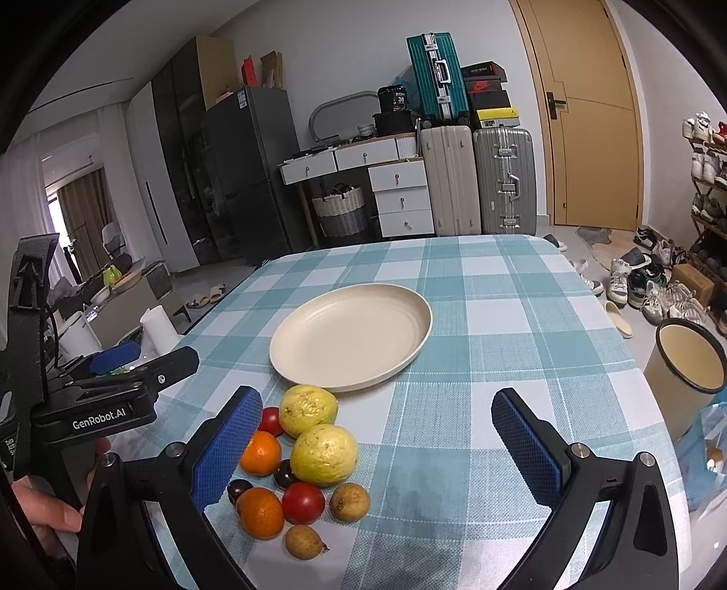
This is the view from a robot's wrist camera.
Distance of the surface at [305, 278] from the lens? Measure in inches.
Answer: 21.5 in
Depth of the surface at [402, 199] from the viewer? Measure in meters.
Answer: 1.616 m
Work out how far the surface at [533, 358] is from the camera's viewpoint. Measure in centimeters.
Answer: 25.6 cm
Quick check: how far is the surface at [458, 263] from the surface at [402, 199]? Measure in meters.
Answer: 1.301 m
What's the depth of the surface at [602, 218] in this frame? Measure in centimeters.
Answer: 160.1 cm
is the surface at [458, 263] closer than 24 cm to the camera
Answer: no
